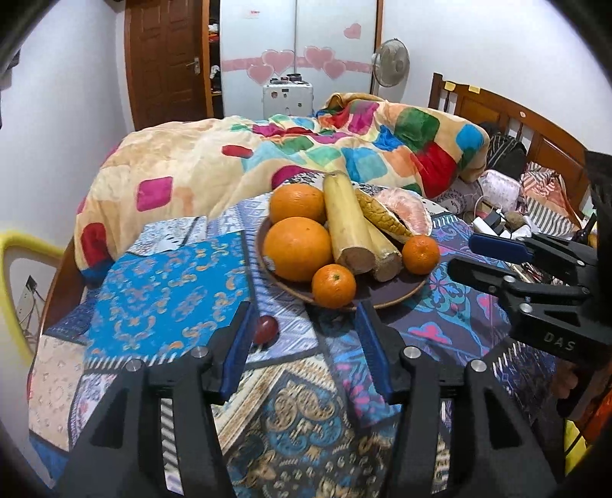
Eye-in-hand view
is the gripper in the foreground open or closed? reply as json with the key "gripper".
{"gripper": "open"}
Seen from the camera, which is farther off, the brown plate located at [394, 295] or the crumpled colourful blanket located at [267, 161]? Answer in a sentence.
The crumpled colourful blanket sits farther back.
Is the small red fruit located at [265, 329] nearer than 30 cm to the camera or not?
Yes
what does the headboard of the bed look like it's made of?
it looks like it's made of brown wood.
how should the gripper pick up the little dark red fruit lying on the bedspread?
close the fingers gently around its sides so it doesn't get squashed or roll away.
